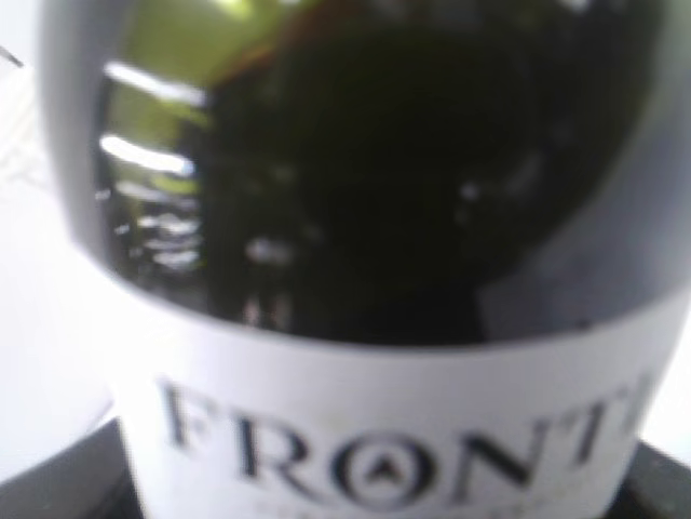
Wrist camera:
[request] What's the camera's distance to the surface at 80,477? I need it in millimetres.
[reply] 69 millimetres
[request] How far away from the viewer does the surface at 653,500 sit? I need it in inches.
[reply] 2.5 inches
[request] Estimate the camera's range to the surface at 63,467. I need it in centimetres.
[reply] 7.2 centimetres
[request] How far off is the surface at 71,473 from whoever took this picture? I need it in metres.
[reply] 0.070 metres
